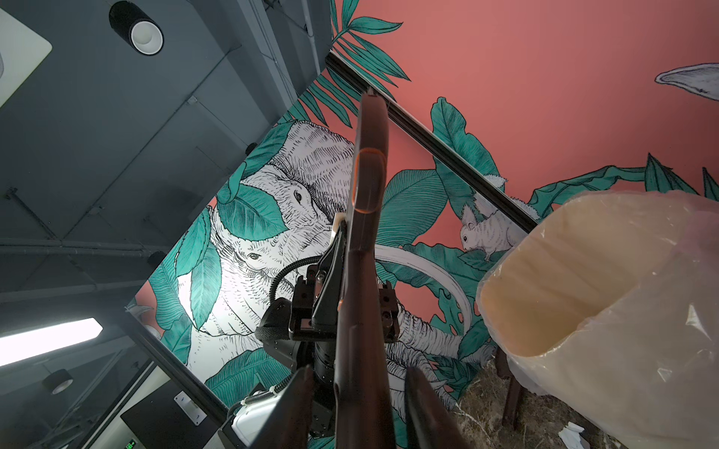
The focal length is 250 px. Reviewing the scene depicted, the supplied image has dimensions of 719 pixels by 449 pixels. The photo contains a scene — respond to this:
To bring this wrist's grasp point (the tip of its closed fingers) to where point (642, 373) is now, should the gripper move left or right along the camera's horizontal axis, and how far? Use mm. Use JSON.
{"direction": "right", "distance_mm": 233}

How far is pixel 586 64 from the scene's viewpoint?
1.312 ft

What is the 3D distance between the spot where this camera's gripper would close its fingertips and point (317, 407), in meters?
0.248

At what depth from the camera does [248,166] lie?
0.819m

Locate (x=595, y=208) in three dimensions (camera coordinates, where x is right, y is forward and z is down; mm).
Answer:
(313, 331, -31)

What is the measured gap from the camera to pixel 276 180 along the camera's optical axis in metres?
0.816

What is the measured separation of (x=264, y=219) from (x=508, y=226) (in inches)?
30.93

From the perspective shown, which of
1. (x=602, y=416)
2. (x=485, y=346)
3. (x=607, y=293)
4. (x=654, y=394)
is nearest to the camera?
(x=654, y=394)

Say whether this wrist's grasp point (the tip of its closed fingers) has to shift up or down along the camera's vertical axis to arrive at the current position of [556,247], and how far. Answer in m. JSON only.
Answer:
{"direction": "up", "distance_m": 0.032}

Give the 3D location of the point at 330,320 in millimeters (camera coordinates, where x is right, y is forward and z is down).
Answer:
(-22, 214, 69)

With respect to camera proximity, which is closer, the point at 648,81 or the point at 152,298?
the point at 648,81

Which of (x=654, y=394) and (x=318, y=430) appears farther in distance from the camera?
(x=318, y=430)

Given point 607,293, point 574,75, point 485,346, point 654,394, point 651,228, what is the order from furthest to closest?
1. point 485,346
2. point 574,75
3. point 607,293
4. point 651,228
5. point 654,394

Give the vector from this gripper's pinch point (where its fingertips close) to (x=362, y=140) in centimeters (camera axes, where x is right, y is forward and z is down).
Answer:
(0.4, 3.4, -9.4)

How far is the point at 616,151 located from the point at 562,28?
9.10 inches

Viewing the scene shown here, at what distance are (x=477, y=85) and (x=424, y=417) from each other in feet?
2.172

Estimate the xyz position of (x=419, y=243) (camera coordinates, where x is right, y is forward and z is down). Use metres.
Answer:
(0.200, 0.807, 0.030)

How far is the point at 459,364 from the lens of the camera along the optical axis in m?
0.775

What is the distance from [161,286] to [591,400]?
1005mm

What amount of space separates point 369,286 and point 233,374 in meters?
0.845

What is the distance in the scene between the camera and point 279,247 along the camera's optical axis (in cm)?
80.0

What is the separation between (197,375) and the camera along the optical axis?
0.774m

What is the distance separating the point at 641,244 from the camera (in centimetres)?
30.7

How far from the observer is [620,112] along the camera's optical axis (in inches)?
16.26

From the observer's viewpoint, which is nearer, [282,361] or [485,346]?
[282,361]

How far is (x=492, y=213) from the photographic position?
816 millimetres

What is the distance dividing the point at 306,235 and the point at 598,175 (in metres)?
0.728
